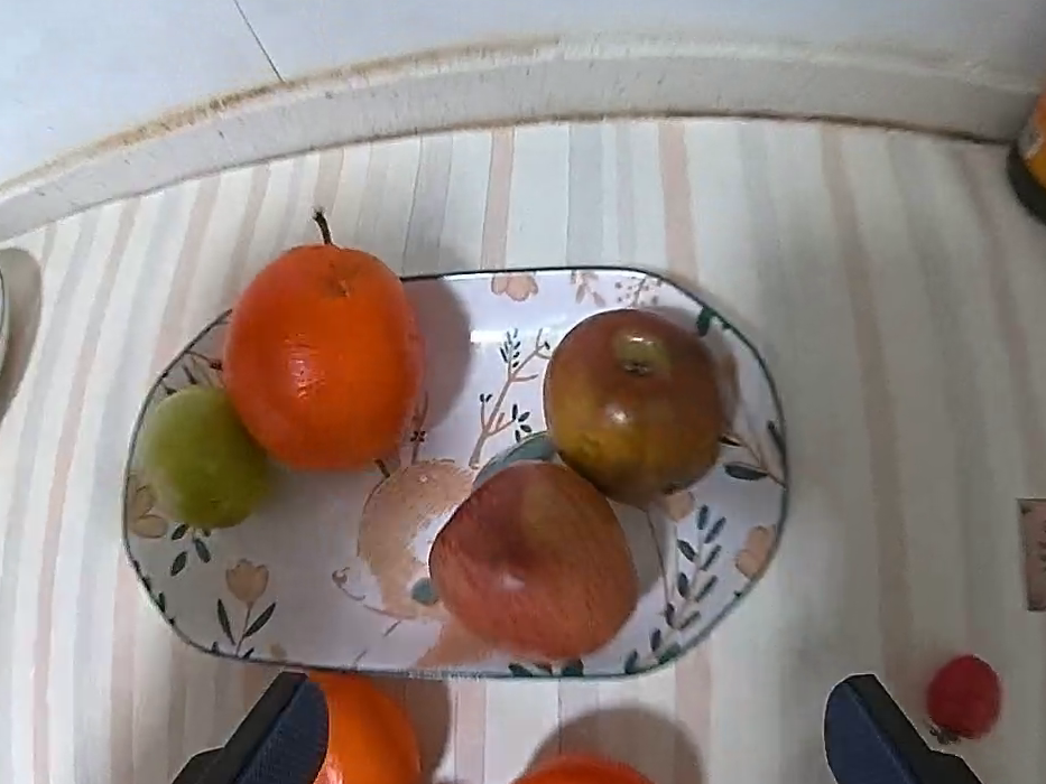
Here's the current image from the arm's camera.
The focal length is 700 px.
Q1. Would a finger opening of 10 cm be too small for the brown fruit at 531,563?
A1. no

Q2. In image coordinates, is the brown fruit at 531,563 located right or left of the floral plate at 320,579?
A2. right

